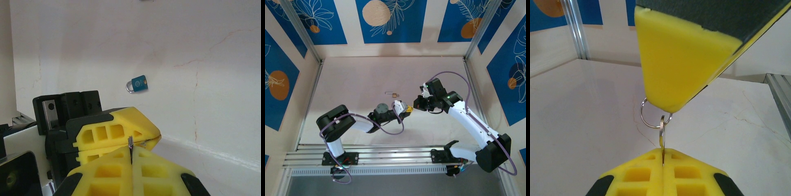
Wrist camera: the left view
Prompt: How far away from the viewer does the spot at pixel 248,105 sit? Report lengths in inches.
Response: 8

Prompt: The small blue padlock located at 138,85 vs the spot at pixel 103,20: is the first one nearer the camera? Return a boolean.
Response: True

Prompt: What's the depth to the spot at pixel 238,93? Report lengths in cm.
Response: 20

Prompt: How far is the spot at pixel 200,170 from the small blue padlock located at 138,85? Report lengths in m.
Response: 0.17

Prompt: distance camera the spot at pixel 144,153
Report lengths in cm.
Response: 8

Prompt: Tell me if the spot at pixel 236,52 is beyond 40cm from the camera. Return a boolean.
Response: False

